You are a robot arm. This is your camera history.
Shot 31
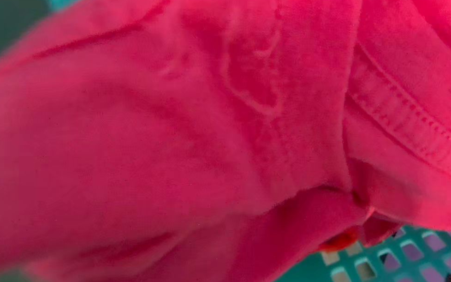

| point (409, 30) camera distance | 0.077 m |
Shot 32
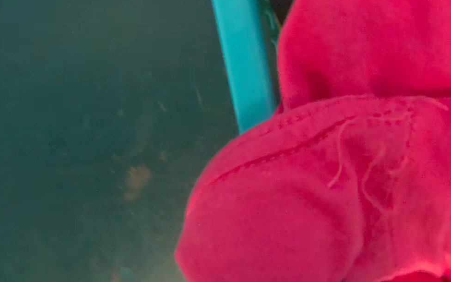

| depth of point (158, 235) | 0.222 m |
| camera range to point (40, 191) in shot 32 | 0.234 m |
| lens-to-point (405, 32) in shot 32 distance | 0.085 m |
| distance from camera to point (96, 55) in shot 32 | 0.221 m |
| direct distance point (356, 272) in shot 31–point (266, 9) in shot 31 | 0.097 m |
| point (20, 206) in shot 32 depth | 0.237 m |
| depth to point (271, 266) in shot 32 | 0.078 m |
